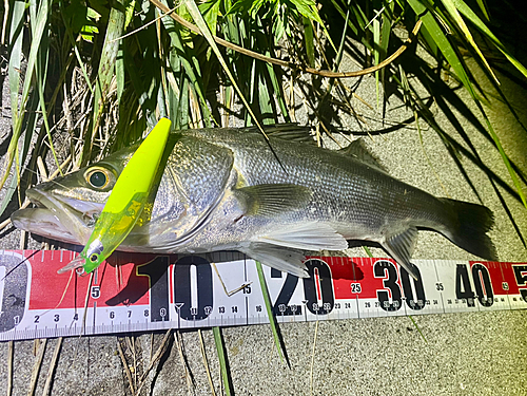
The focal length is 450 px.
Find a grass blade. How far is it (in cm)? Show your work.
Location: (269, 308)
Edge pixels: (257, 261), (282, 362)
Size in the image = sqrt((282 - 257)**2 + (362 - 261)**2) = 104 px
Real size ~ 7.7 cm
Distance = focal length * real size / size in the image = 450 * 7.7 / 104 = 33.3 cm
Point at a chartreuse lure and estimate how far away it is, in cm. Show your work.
Location: (124, 201)
Edge pixels: (84, 271), (169, 120)
Size in the image = sqrt((169 - 84)**2 + (271 - 120)**2) = 173 px
Real size ~ 10.5 cm
Distance = focal length * real size / size in the image = 450 * 10.5 / 173 = 27.3 cm
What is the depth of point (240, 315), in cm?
34.6
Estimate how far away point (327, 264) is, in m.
0.378
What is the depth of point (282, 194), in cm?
31.4
